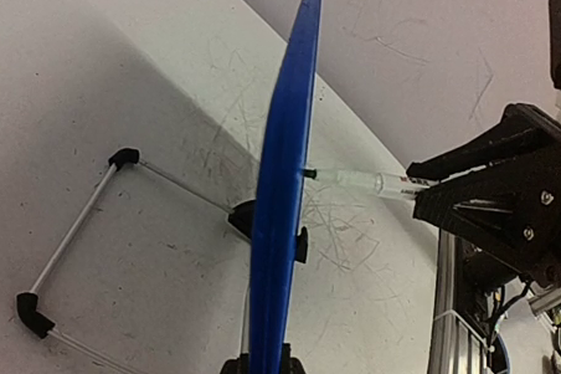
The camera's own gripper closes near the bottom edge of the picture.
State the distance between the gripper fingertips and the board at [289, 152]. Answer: 61 mm
